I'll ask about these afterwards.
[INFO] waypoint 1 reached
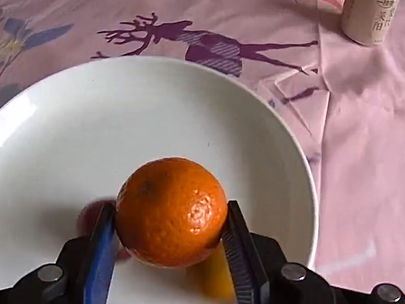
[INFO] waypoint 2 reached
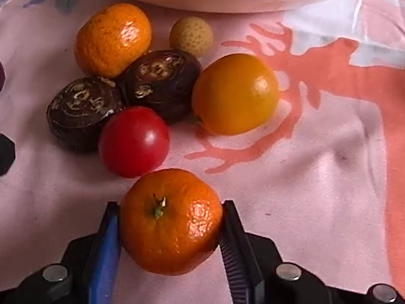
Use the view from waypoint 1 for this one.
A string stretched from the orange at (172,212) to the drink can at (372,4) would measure 34 centimetres.
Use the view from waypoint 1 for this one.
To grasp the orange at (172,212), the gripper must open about 4 centimetres.
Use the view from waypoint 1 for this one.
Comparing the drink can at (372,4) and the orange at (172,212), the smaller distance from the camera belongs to the orange.
